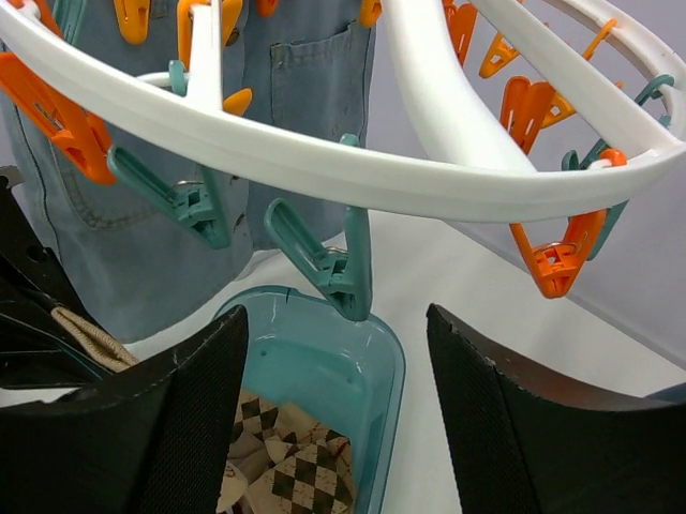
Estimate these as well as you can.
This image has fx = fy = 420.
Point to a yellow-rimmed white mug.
This photo doesn't show any yellow-rimmed white mug.
Estimate the distance between the camera and the teal clothespin at x=327, y=262. Reply in plain English.
The picture puts the teal clothespin at x=327, y=262 at a depth of 15.2 cm.
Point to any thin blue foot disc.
This photo doesn't show any thin blue foot disc.
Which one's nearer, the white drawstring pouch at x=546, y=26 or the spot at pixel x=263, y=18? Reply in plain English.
I don't see any white drawstring pouch in this image.
